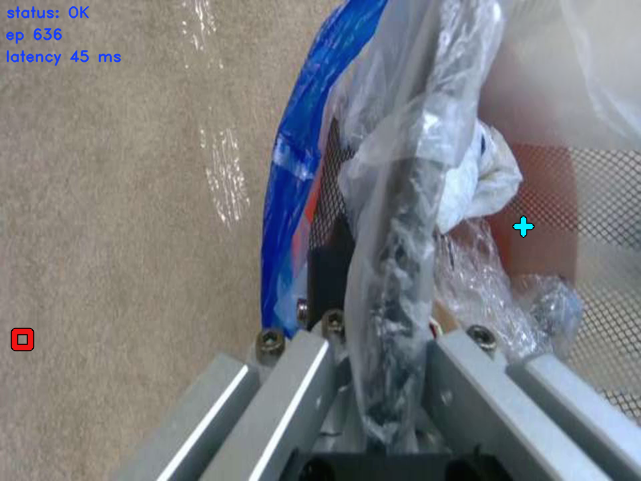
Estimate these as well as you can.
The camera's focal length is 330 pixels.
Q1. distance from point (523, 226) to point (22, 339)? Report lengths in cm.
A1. Around 43.8 centimeters, point to point.

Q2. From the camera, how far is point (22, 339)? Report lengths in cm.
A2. About 30.7 centimeters.

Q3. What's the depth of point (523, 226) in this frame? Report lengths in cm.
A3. The camera is 22.2 centimeters from point (523, 226).

